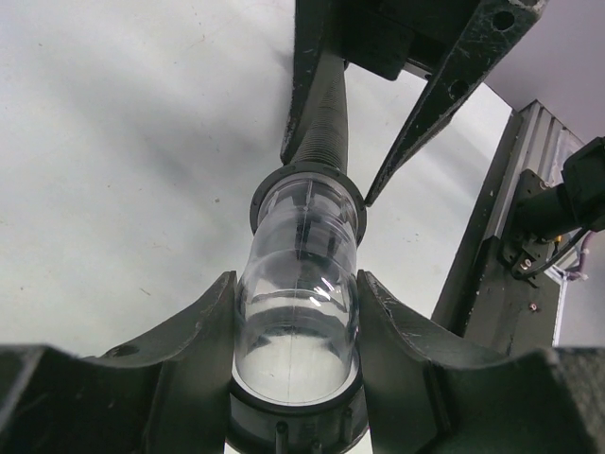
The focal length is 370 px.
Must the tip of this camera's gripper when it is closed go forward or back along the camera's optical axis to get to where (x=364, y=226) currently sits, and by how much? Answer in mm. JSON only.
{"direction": "forward", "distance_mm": 72}

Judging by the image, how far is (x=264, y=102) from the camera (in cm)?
42.0

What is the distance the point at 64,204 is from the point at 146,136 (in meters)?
0.096

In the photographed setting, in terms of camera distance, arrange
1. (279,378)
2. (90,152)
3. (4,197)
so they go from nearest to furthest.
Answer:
(279,378)
(4,197)
(90,152)

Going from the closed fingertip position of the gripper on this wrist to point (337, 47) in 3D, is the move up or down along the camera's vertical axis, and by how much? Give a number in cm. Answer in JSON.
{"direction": "up", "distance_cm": 12.1}

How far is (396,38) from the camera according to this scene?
19.7cm

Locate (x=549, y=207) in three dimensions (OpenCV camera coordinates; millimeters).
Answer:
(315, -29, 472)

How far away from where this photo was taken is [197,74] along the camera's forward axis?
0.397 m

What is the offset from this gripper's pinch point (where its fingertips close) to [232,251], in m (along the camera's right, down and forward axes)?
(-0.065, 0.001, 0.184)

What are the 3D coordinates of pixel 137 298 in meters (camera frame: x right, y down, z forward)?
(-0.131, 0.053, 0.286)

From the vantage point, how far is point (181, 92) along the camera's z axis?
0.379m

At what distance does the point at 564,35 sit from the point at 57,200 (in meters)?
0.767

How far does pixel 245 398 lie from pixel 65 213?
249 millimetres

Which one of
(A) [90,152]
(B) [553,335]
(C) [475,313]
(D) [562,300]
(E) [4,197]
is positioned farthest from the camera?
(D) [562,300]

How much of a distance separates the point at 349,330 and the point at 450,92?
0.383 feet

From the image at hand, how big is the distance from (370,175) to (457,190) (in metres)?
0.140

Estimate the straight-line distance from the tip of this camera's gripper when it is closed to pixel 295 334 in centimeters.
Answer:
3.4

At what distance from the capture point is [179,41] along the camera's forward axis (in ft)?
1.329

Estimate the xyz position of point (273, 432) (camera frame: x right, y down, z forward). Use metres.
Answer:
(-0.011, 0.066, 0.120)

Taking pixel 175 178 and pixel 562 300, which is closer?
pixel 175 178

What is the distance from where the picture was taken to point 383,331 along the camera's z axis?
0.098m

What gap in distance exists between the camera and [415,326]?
3.63 inches

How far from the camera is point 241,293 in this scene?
129 millimetres

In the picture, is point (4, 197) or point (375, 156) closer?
point (4, 197)

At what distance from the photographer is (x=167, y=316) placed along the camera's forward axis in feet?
0.951

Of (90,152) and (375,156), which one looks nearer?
(90,152)
